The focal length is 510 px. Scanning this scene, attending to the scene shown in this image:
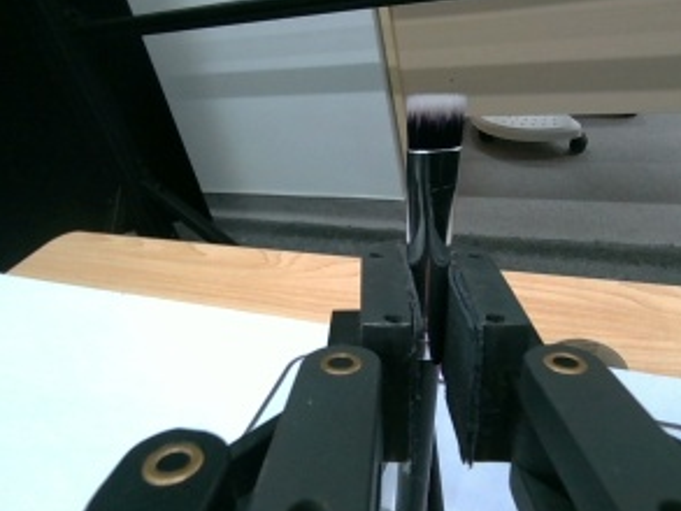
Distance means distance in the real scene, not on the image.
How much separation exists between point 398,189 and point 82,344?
1.22 m

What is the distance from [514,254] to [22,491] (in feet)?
4.05

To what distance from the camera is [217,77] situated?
1.51 metres

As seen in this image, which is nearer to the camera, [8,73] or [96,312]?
[96,312]

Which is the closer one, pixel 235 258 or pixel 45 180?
pixel 235 258

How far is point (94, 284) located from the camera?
47.7cm

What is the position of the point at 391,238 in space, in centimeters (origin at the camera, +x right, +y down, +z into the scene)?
(15.5, -5.2, 150.0)

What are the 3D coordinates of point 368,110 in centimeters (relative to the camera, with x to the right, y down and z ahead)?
(7.9, -40.1, 138.8)

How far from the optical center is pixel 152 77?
137.1cm

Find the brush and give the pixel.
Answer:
(433, 184)

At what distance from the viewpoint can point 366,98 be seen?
1368 mm

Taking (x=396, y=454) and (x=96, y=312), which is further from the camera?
(x=96, y=312)

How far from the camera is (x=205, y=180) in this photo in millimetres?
1773

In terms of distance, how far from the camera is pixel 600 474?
0.159 ft

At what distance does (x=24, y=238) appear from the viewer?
1.37 meters

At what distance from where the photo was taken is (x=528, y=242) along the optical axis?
4.434ft

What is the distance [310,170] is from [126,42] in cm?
59.3
